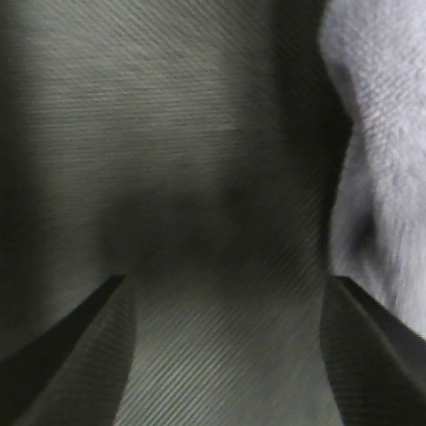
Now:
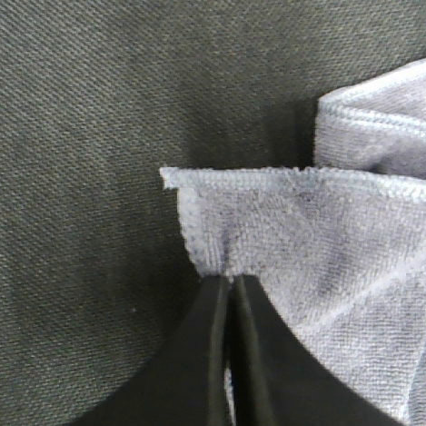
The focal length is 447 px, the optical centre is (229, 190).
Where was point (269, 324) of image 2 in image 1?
on the gripper
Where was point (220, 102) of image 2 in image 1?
out of view
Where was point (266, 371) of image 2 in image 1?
on the gripper
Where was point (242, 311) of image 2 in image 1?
on the gripper
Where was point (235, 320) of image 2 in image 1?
on the gripper
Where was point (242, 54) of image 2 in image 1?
out of view
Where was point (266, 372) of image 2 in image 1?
on the gripper
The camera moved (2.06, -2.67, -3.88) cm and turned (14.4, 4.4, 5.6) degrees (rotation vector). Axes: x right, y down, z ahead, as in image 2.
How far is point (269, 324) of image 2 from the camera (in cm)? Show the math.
Match in image 1: it moves with the camera, so can't triangulate
Depth by eye ~ 9.1 cm
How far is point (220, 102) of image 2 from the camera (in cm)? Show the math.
Match in image 1: out of view, so can't triangulate
Depth by eye ~ 16.2 cm
